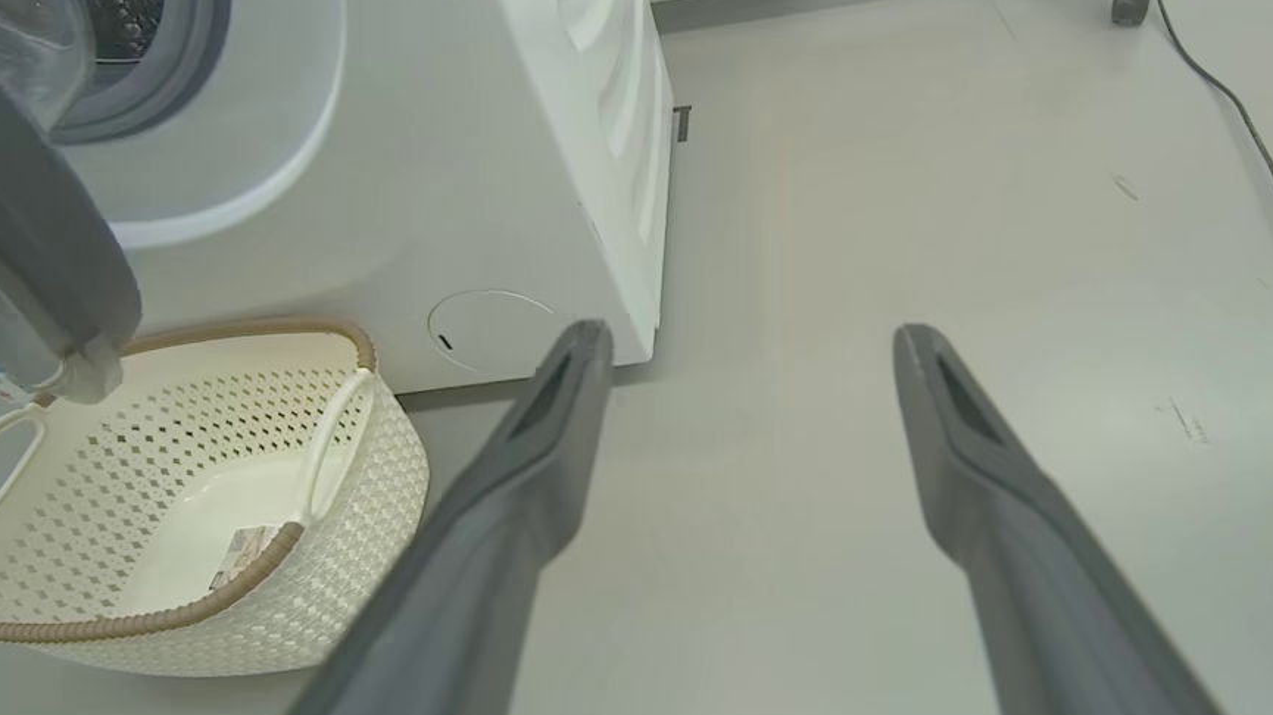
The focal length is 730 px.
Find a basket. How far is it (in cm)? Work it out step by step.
Position in the image: (184, 540)
Edges: (167, 336), (167, 674)
Apparent span = 674 - 336 = 338 px
Real span ~ 24.4 cm
Distance from the camera = focal length * real span / apparent span = 730 * 24.4 / 338 = 52.7 cm
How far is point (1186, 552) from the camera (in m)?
0.463
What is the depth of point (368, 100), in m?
0.421
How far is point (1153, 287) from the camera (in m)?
0.620
